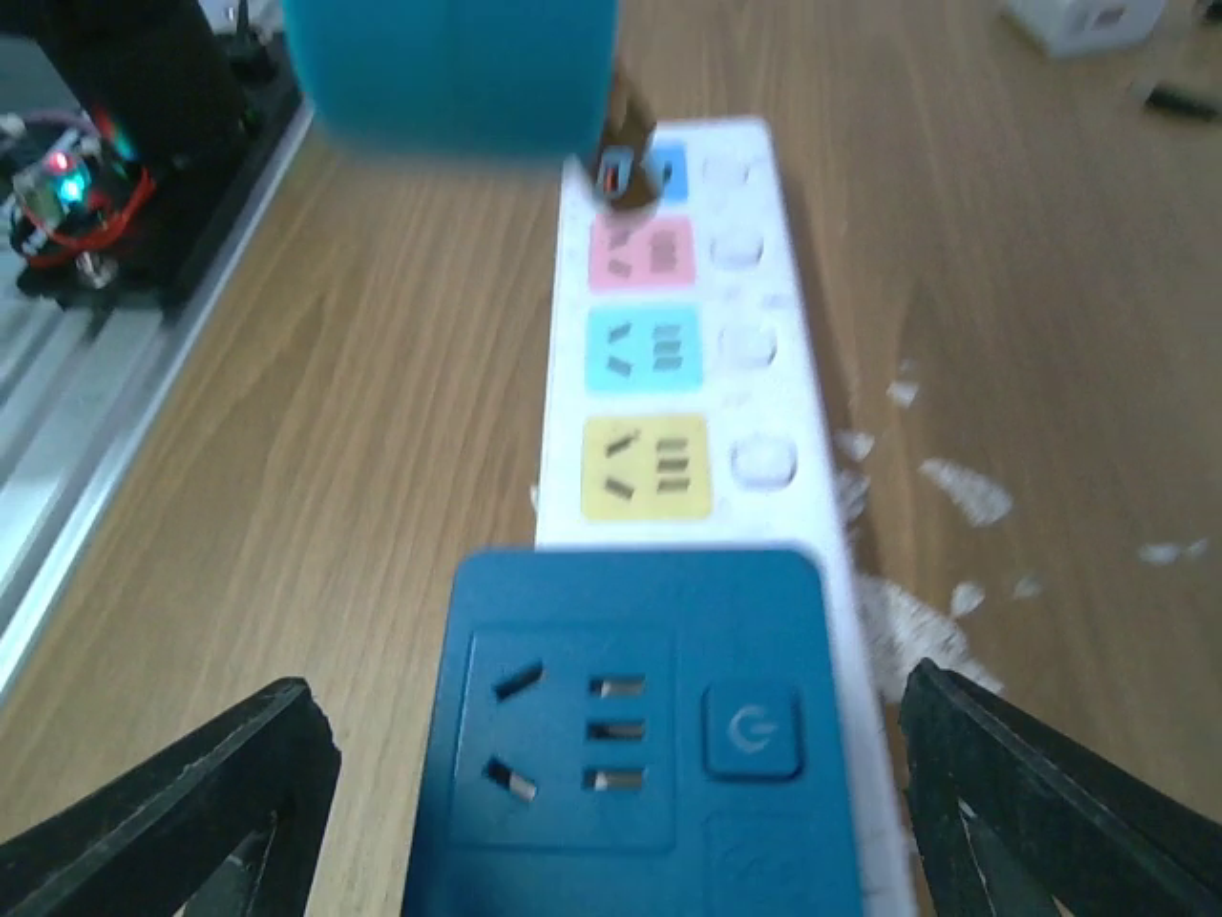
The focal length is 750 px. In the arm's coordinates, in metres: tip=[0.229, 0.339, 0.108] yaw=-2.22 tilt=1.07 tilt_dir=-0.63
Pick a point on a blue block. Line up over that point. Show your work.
Blue block: at (592, 788)
Going straight down, the gripper lands at: (621, 738)
Gap right in the picture ~ -0.004 m
Gap up in the picture ~ -0.006 m
Picture right, in the arm's axes = (cos(yaw), sin(yaw)) = (cos(-2.22), sin(-2.22)) = (-0.605, -0.797)
Picture up, in the arm's axes = (-sin(yaw), cos(yaw)) = (0.797, -0.605)
Move = gap right * picture right + gap up * picture up = -0.004 * (-0.605, -0.797) + (-0.006) * (0.797, -0.605) = (-0.002, 0.007) m
Goal = tip + move = (0.229, 0.339) + (-0.002, 0.007) = (0.227, 0.346) m
Distance to move = sqrt((-0.002)**2 + 0.007**2) = 0.007 m
Lined up before moving (within 0.02 m)? 0.007 < 0.02, so yes
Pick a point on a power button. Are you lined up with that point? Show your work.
Power button: at (749, 715)
Going straight down, the gripper lands at: (621, 738)
Gap right in the picture ~ 0.018 m
Gap up in the picture ~ 0.003 m
Picture right, in the arm's axes = (cos(yaw), sin(yaw)) = (cos(-2.22), sin(-2.22)) = (-0.605, -0.797)
Picture up, in the arm's axes = (-sin(yaw), cos(yaw)) = (0.797, -0.605)
Move = gap right * picture right + gap up * picture up = 0.018 * (-0.605, -0.797) + 0.003 * (0.797, -0.605) = (-0.008, -0.016) m
Goal = tip + move = (0.229, 0.339) + (-0.008, -0.016) = (0.221, 0.323) m
Distance to move = sqrt((-0.008)**2 + (-0.016)**2) = 0.018 m
Lined up (within 0.02 m)? 0.018 < 0.02, so yes
